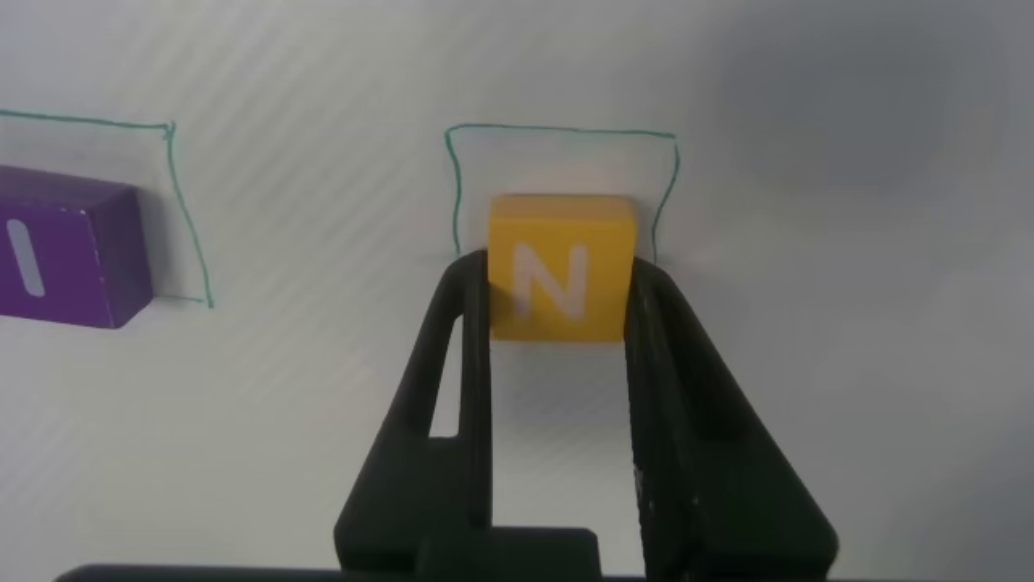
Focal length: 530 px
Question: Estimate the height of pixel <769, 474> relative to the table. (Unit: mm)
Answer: 63 mm

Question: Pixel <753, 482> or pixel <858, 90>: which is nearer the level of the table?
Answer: Pixel <858, 90>

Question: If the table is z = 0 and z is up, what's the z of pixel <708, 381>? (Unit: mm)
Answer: 43 mm

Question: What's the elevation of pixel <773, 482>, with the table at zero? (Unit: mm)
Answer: 65 mm

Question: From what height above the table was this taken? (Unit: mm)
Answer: 114 mm

